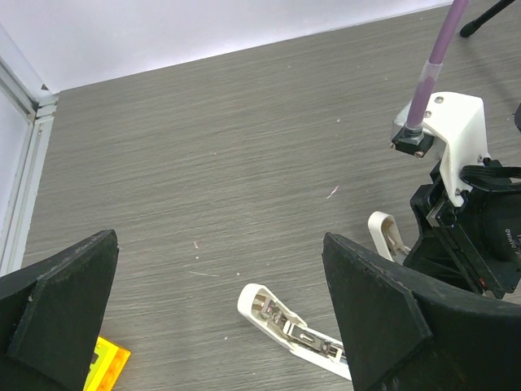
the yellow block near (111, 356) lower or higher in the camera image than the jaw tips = Lower.
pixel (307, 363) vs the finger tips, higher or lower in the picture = Lower.
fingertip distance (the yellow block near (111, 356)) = 27.8 cm.
